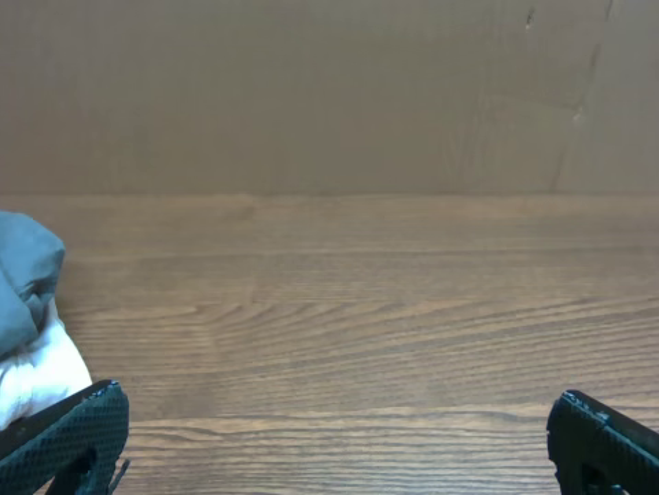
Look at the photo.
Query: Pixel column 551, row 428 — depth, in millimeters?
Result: 94 millimeters
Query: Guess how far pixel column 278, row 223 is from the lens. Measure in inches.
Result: 21.3 inches
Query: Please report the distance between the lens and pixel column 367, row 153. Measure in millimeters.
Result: 596 millimeters
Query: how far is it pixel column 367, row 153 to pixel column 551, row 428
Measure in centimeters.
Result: 52.8 centimeters
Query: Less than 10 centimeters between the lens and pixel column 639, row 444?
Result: Yep
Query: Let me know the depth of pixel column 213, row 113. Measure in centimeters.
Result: 55.7 centimeters
